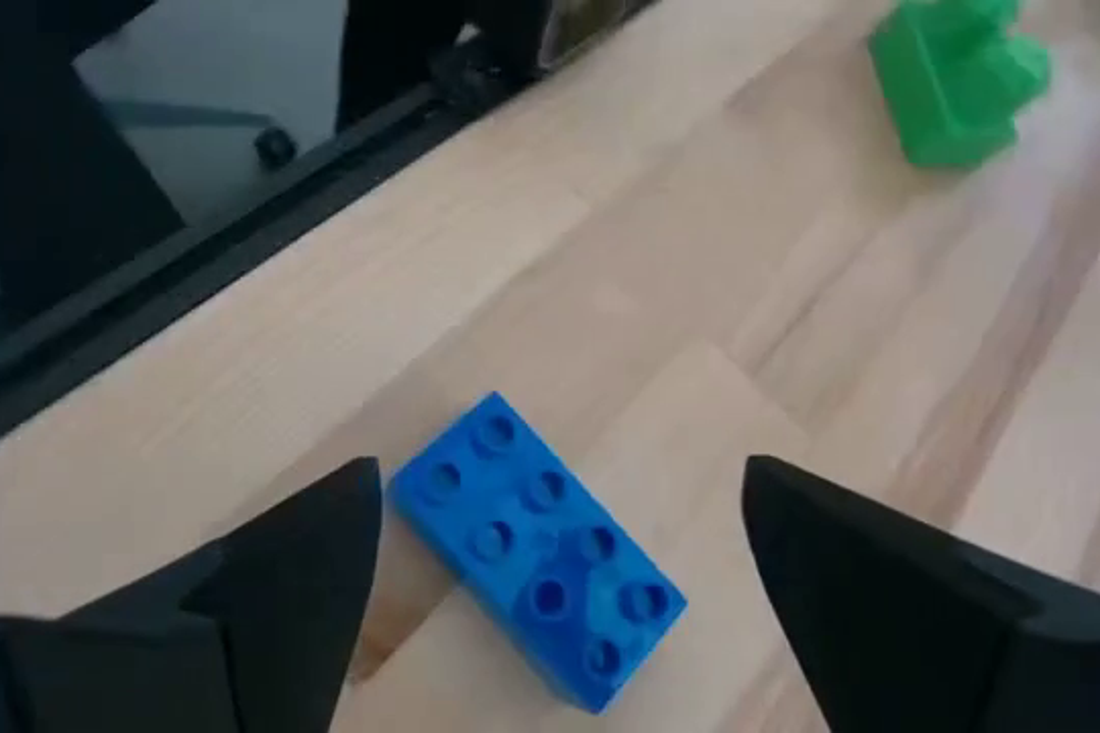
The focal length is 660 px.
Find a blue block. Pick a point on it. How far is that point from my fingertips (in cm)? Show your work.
Where the fingertips would meet: at (559, 483), depth ≈ 10.9 cm
Blue block: at (536, 550), depth ≈ 13.8 cm
Forward = object depth - fingertip depth = 13.8 - 10.9 = 2.9 cm
Right of the fingertips ≈ -0.2 cm
Down from the fingertips ≈ 1.9 cm
Distance = √(forward² + right² + down²) = √(2.9² + (-0.2)² + 1.9²) = 3.5 cm
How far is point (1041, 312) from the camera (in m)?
0.23
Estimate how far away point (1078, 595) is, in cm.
6.2
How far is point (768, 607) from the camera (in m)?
0.17
